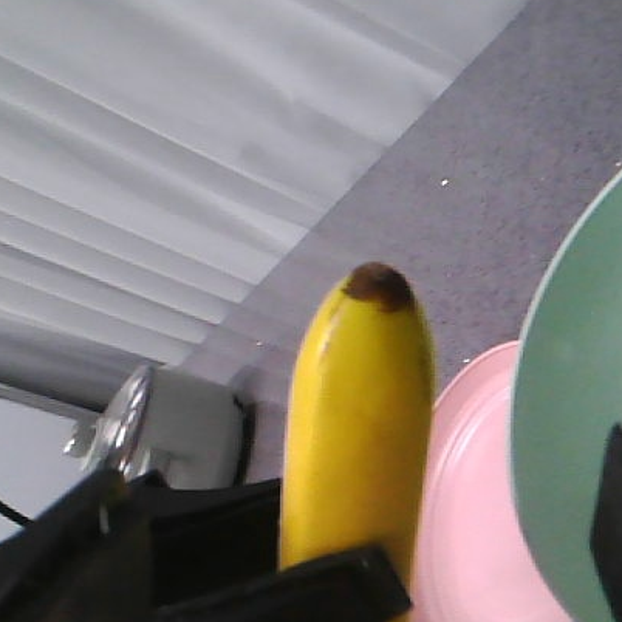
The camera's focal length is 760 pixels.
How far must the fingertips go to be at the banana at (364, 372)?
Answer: Close to 56 millimeters.
